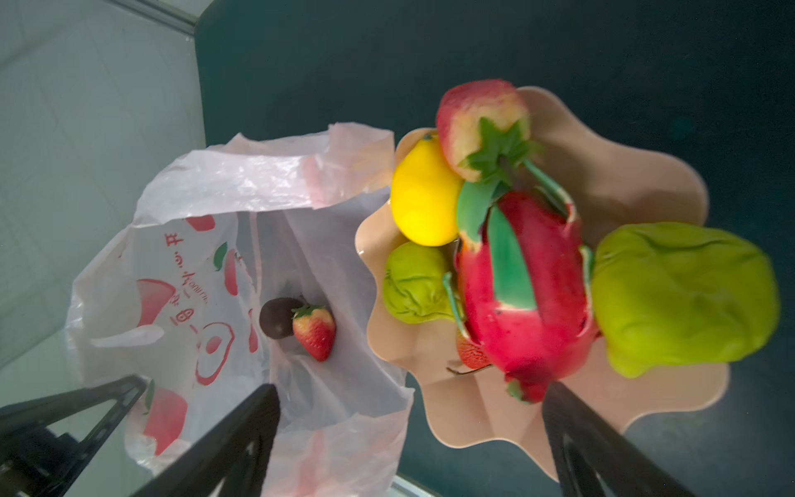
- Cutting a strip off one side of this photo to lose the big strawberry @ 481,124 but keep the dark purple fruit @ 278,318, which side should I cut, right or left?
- right
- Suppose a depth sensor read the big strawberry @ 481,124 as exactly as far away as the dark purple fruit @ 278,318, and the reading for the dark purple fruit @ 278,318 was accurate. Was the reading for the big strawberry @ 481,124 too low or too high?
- too high
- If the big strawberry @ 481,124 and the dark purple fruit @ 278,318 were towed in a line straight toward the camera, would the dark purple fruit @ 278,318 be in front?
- no
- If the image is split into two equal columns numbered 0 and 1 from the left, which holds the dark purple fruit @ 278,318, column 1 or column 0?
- column 0
